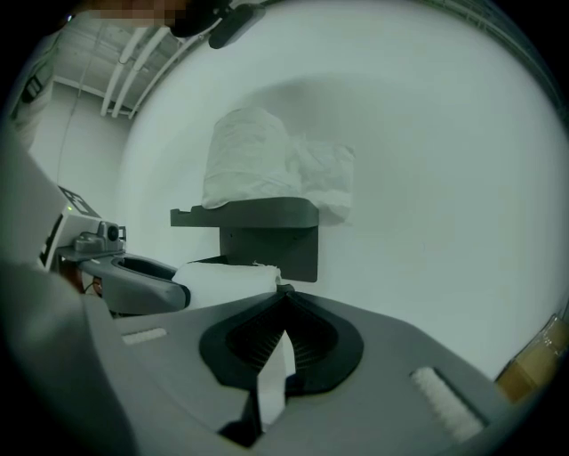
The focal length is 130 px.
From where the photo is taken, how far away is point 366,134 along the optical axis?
14.1 cm

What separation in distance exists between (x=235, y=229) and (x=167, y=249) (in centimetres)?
25.5

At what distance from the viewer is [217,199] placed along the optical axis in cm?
10.0

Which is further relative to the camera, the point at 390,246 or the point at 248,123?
the point at 390,246

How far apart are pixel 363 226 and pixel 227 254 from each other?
0.210 meters

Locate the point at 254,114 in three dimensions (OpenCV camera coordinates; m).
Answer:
(-0.029, -0.104, 0.103)

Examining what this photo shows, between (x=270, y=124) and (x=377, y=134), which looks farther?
(x=377, y=134)

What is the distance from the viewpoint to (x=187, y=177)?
250 mm

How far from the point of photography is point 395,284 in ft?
0.444

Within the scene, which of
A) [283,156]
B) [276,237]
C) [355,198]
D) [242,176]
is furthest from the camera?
[276,237]

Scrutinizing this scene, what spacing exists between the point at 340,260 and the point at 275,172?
0.128 meters

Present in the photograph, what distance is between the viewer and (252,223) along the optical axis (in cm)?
9.2

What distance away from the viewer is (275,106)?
179mm

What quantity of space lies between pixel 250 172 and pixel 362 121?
0.169 meters

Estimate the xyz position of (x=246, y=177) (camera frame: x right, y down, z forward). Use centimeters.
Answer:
(-3.1, -3.8, 10.2)

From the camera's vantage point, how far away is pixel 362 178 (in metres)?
0.148

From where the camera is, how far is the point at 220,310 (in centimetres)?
7.0
